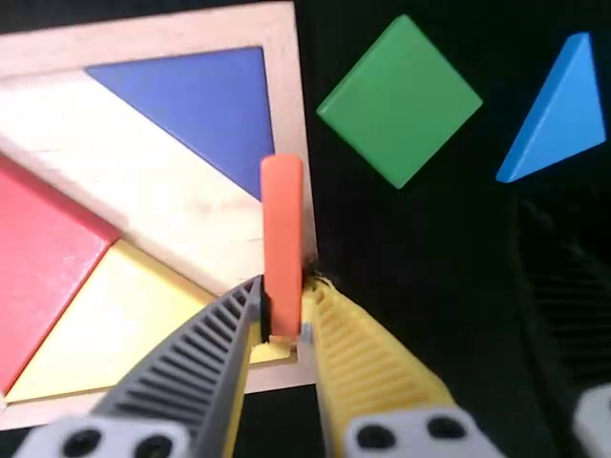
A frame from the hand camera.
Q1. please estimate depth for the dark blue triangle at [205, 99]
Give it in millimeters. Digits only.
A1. 122

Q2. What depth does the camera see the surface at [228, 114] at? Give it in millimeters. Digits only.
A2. 124

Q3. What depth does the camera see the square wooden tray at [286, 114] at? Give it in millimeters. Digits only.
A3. 124

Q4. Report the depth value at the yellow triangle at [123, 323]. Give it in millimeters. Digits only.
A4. 144

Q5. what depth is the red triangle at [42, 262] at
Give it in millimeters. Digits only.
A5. 135

